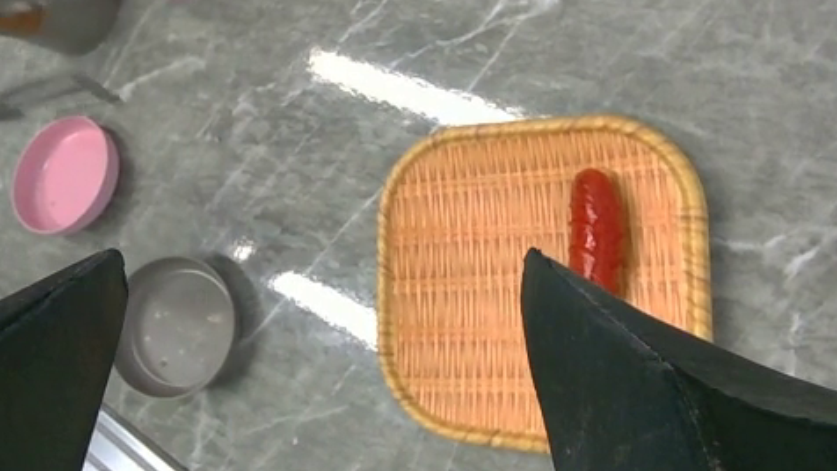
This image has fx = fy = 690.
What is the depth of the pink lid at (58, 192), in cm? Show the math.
Physical size ≈ 11.4 cm
Opposite edges: (38, 232), (94, 121)
Size in pixels = √((94 - 38)² + (232 - 121)²) = 124 px
Depth = focal length × physical size / size in pixels = 690 × 11.4 / 124 = 63.4 cm
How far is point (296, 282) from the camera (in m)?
0.525
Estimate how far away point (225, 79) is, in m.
0.580
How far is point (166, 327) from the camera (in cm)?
56.6
